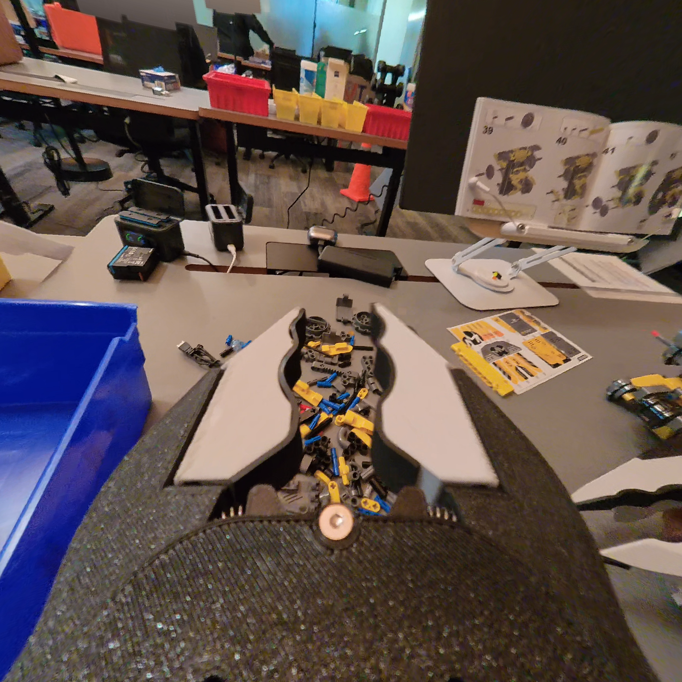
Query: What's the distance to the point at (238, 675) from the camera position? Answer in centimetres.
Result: 3.7 cm
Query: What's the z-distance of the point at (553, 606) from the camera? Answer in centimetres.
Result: 4.2 cm
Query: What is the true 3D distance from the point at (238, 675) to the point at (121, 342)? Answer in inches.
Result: 8.0 in
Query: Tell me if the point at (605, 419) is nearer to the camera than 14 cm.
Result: no
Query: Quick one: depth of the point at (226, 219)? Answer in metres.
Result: 0.457 m
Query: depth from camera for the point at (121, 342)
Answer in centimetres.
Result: 18.7 cm
